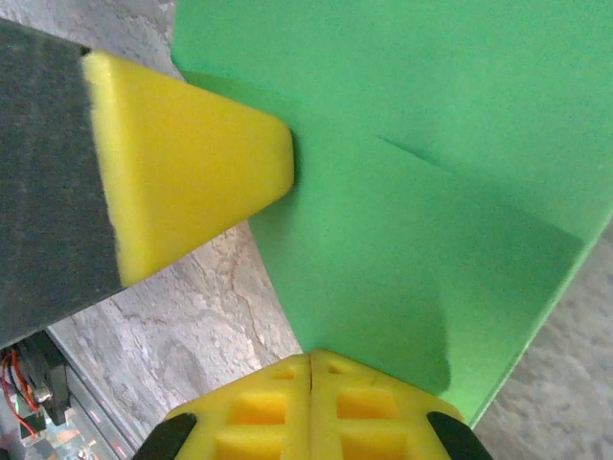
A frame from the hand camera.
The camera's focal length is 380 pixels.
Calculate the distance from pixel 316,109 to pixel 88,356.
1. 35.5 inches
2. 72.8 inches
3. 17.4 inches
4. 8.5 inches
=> 4.
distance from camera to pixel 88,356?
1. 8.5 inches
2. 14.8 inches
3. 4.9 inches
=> 1.
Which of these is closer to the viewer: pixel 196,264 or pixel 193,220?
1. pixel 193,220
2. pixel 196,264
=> 1.
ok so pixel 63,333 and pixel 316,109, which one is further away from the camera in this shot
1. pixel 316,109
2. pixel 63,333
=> 2.
